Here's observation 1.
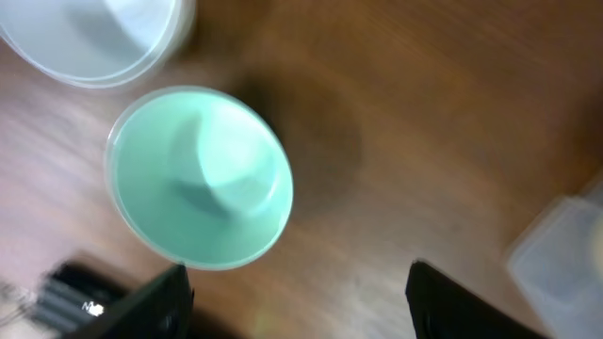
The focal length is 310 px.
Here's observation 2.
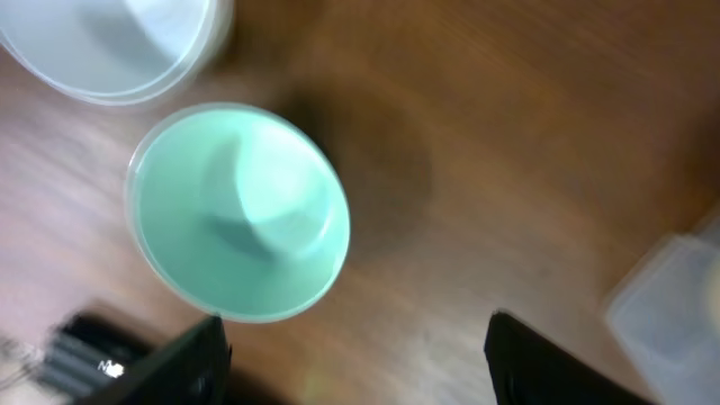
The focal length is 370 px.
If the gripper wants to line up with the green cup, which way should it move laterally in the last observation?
Left.
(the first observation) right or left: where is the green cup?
Left.
